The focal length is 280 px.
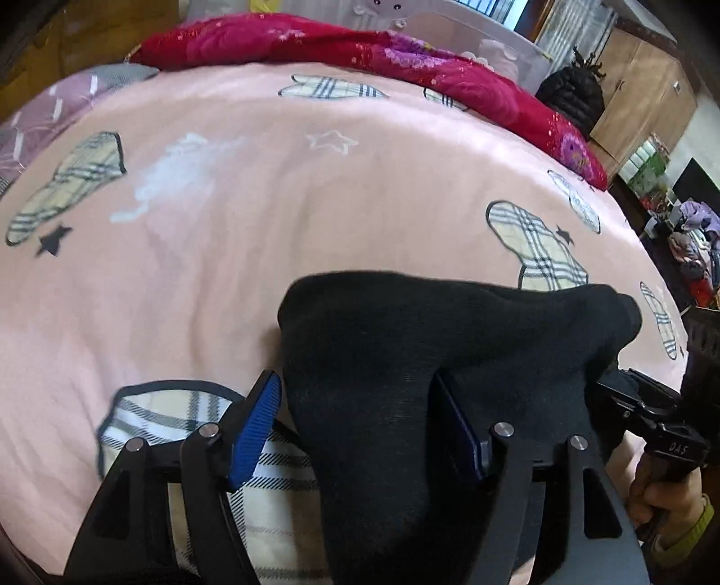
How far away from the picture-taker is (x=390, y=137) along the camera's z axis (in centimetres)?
30.8

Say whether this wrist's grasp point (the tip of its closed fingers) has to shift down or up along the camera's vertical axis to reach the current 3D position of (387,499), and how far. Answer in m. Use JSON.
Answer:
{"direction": "down", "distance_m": 0.032}

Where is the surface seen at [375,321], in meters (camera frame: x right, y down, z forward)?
(0.008, 0.007, 0.100)

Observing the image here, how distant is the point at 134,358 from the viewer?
0.367 feet

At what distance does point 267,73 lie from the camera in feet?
1.29

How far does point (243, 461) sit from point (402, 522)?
5.7cm

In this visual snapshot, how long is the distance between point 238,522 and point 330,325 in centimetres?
10.1

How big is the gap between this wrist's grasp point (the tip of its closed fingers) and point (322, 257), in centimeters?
8.4

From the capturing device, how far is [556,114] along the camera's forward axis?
55.2cm

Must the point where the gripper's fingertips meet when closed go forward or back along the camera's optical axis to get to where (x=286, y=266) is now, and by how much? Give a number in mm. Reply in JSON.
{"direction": "forward", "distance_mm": 39}

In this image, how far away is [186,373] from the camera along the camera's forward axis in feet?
0.39

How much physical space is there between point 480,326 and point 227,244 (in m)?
0.16

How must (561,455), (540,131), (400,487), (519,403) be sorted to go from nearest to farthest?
(561,455) < (400,487) < (519,403) < (540,131)

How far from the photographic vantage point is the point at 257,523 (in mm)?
89

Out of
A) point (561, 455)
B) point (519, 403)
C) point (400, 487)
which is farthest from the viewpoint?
point (519, 403)

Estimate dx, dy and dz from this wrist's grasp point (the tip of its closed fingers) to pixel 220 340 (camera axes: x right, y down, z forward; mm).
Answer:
(-70, -15, 3)

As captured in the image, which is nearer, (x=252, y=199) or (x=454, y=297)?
(x=454, y=297)

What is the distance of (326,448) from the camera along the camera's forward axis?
0.09 metres

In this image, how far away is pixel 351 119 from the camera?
314mm

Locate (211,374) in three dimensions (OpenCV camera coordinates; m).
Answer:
(-0.071, 0.036, 0.123)

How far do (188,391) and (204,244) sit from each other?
0.317ft

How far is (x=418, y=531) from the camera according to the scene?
71 millimetres

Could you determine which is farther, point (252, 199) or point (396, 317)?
point (252, 199)

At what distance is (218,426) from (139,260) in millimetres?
137

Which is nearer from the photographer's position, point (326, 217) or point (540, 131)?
point (326, 217)

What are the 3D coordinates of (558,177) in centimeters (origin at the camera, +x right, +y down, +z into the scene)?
(49.5, -30.4, 48.7)

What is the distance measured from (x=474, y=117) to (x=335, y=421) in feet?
2.36
